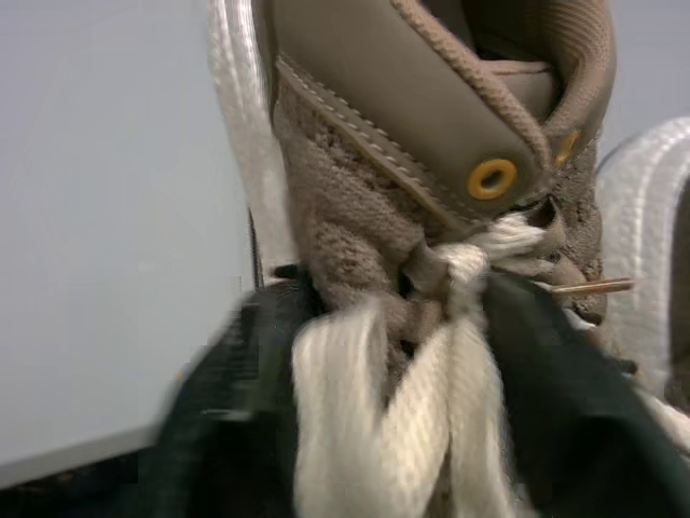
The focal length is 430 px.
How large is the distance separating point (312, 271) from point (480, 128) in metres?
0.040

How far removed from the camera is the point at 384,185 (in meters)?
0.075

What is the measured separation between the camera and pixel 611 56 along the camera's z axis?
0.083 meters

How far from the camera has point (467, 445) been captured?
69 millimetres

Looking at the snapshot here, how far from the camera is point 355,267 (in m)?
0.077

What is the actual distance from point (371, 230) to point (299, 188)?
1.7 cm

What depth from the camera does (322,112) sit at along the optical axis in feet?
0.239

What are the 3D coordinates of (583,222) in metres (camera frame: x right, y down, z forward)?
(0.061, -0.008, 0.110)

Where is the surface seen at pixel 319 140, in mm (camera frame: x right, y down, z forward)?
(-5, -19, 74)

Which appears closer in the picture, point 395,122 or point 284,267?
point 395,122

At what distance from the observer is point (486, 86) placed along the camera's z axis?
0.066m

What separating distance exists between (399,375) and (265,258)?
0.045 m

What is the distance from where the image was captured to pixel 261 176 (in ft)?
0.323

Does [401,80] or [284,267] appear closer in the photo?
[401,80]

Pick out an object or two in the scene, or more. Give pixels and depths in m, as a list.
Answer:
- brass eyelet [491,178]: 0.076 m

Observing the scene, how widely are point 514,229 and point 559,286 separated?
18mm

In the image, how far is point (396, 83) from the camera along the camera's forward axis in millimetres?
69
